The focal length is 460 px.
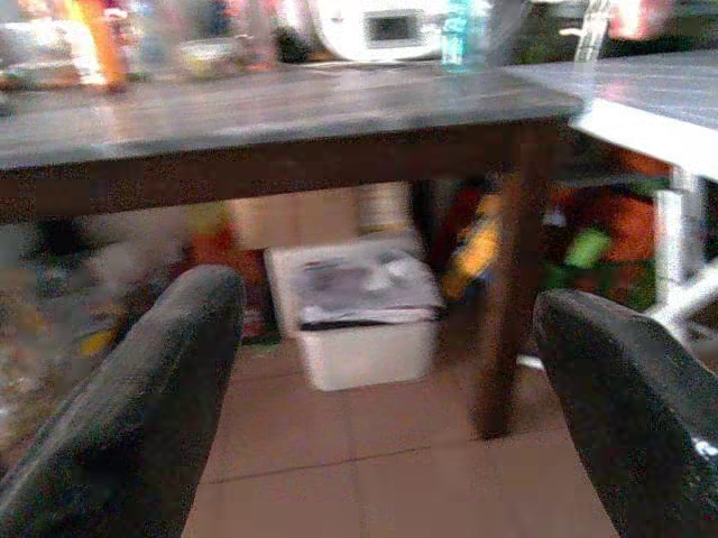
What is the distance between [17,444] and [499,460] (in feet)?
3.321

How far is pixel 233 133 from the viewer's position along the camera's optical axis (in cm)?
49.4

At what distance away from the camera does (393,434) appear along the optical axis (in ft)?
3.073

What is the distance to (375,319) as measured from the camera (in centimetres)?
92.3

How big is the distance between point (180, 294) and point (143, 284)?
3.677 feet

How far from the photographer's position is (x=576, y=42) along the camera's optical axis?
2.870ft

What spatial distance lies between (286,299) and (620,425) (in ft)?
3.470

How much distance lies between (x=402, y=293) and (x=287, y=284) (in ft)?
0.948

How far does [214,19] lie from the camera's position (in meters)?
0.942

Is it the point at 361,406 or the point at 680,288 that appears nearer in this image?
the point at 680,288

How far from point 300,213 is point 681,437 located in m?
1.001

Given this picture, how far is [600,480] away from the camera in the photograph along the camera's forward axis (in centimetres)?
7.8

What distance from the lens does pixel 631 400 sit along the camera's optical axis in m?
0.069

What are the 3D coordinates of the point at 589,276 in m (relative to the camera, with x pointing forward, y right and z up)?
(1.059, 0.529, -0.018)

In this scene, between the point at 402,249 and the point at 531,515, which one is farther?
the point at 402,249

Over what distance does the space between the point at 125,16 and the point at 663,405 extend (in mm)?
1011

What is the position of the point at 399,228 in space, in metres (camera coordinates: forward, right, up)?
(1.124, 0.091, 0.100)

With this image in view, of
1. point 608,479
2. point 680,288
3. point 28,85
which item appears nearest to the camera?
point 608,479

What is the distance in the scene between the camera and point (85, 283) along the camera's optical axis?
100.7 cm

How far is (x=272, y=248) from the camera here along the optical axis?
1.063 m

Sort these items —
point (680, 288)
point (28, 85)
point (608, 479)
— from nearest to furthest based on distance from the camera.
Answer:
point (608, 479) < point (680, 288) < point (28, 85)

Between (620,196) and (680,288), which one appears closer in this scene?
(680,288)

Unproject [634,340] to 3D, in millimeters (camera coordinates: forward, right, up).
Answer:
(73, 44, -12)
